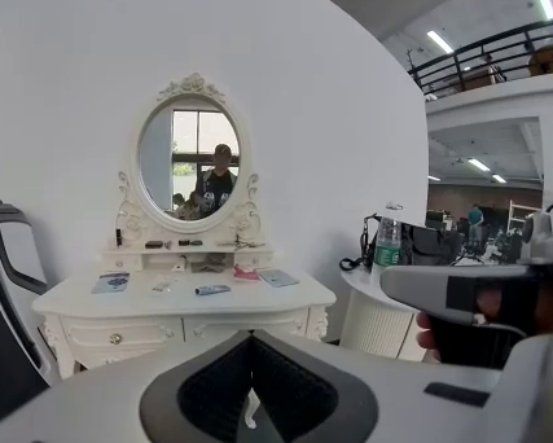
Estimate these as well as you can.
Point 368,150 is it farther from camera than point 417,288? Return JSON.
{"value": true}

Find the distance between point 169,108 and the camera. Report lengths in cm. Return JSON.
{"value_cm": 74.1}

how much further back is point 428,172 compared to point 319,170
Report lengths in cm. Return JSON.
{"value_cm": 39.2}

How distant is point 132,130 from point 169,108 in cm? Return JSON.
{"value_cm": 18.9}

